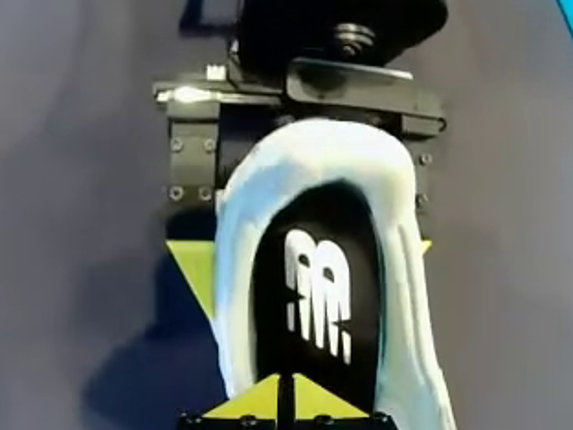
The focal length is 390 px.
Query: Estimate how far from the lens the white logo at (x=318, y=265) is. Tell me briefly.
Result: Measured from the camera, the white logo at (x=318, y=265) is 16.8 cm away.
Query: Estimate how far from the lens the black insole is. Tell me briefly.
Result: Measured from the camera, the black insole is 16.8 cm away.
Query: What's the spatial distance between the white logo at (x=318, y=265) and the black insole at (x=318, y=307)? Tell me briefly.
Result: Straight-line distance, the white logo at (x=318, y=265) to the black insole at (x=318, y=307): 1.9 cm.
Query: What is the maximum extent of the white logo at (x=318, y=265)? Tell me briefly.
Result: Physically, the white logo at (x=318, y=265) is about 4.7 cm in length.
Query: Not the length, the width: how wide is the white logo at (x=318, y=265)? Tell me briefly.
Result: The white logo at (x=318, y=265) measures 2.3 cm across.
